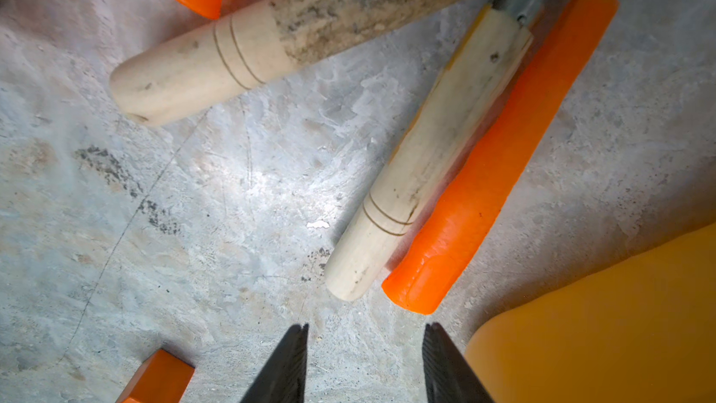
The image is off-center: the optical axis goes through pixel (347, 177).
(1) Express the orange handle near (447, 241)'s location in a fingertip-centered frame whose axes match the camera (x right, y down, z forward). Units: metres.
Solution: (0.039, -0.023, 0.034)
